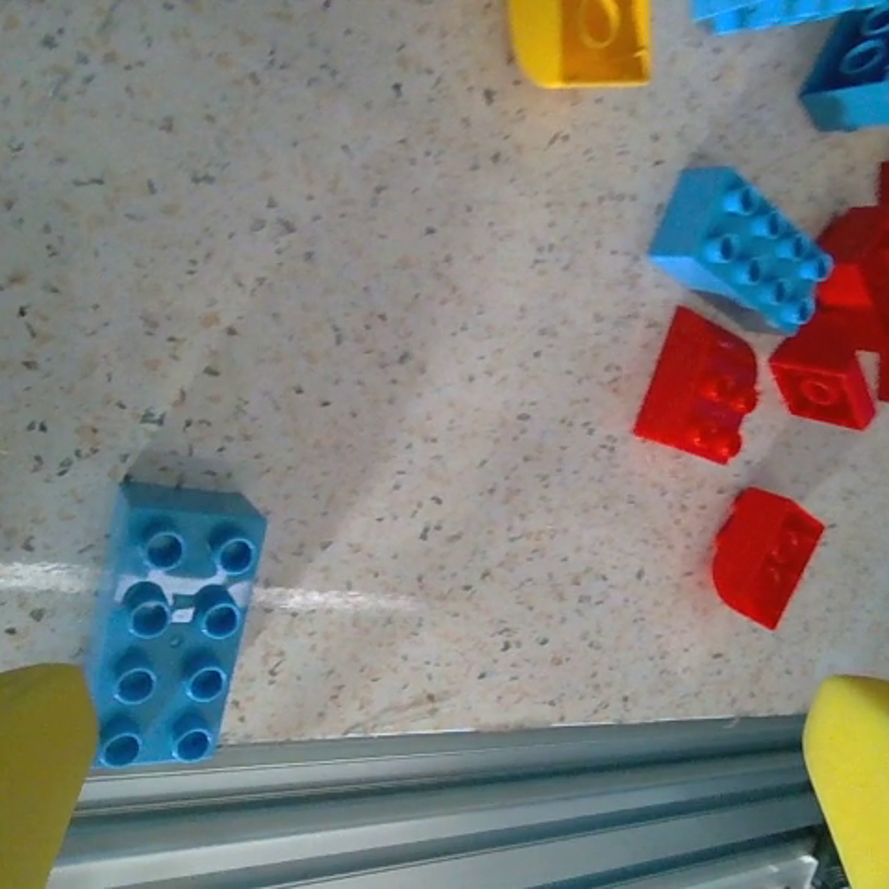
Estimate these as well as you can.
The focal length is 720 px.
Should someone who says the blue lego at pixel (x=184, y=547) appears left of the gripper in the wrist camera view be corrected?
No.
To pass between the blue lego at pixel (x=184, y=547) and the blue brick at pixel (x=875, y=65) without going around either, which side of the blue brick at pixel (x=875, y=65) should the fingers skim past, right or left?
Left.
If this image were rotated 180 degrees, which side of the blue brick at pixel (x=875, y=65) would the gripper be on, left or right?
Right.
If fog creeps into the image from the top edge, which of the blue brick at pixel (x=875, y=65) or the blue lego at pixel (x=184, y=547) is swallowed first?
The blue brick.
If the photo were a map with north at the top, would the blue brick at pixel (x=875, y=65) be south of the blue lego at pixel (x=184, y=547)?
No.
